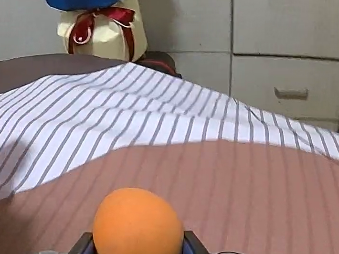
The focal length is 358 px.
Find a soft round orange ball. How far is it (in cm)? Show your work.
Position in the image: (137, 236)
Edges: (92, 234), (183, 240)
Span in the image = √((183 - 92)² + (240 - 234)²) = 91 px
Physical span ≈ 3.4 cm
Depth = focal length × physical span / span in the image = 358 × 3.4 / 91 = 13.4 cm
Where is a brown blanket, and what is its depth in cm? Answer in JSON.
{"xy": [275, 185], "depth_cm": 22.1}
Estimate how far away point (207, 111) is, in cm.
36.2
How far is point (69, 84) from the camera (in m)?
0.361
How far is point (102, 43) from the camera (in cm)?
70.1
